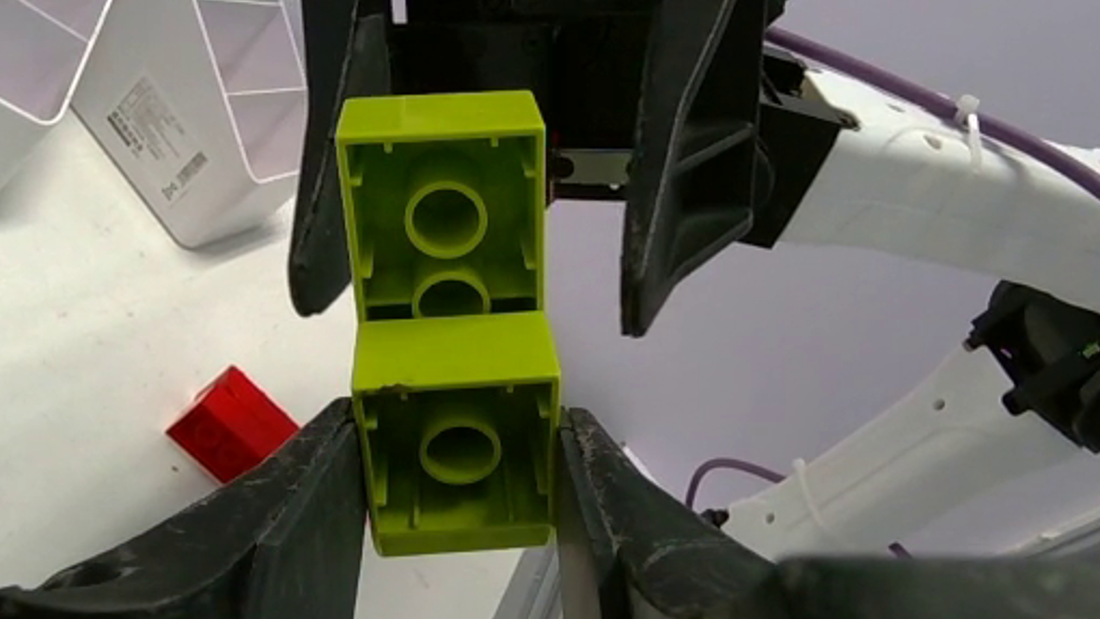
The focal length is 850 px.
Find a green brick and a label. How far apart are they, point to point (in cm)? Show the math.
Green brick: at (458, 395), depth ≈ 13.8 cm
Label: at (143, 119), depth ≈ 50.0 cm
Difference across the image ≈ 24.2 cm
Depth difference = 50.0 - 13.8 = 36.2 cm
Total distance = √(difference across the image² + depth difference²) = √(24.2² + 36.2²) = 43.5 cm
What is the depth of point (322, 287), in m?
0.173
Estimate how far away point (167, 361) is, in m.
0.460
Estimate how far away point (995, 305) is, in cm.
44.2
